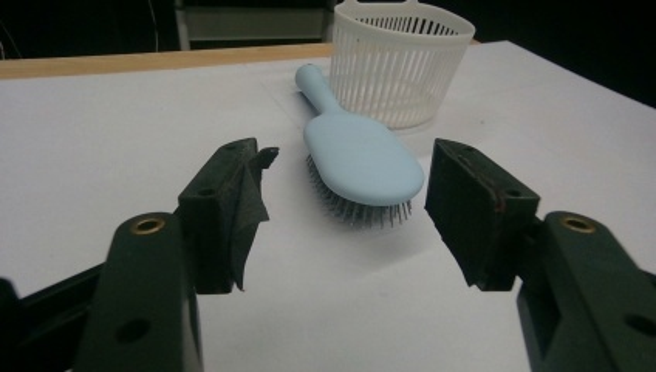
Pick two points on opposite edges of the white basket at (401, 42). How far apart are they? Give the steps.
Real size ≈ 12.3 cm
Opposite edges: (334, 33), (449, 82)
Size in pixels = √((449 − 334)² + (82 − 33)²) = 125 px
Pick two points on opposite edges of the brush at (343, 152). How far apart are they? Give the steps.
Real size ≈ 6.8 cm
Opposite edges: (314, 182), (375, 121)
Size in pixels = √((375 − 314)² + (182 − 121)²) = 86 px
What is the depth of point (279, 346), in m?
0.169
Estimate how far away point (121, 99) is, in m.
0.315
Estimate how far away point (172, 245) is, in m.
0.067
